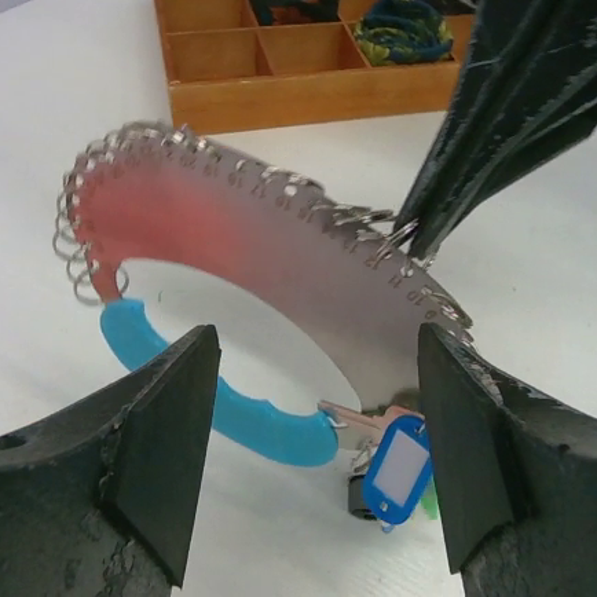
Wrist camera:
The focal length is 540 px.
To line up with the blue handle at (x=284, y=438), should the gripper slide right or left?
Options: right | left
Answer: left
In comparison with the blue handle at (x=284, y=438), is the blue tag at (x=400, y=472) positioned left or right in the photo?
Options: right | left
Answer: right
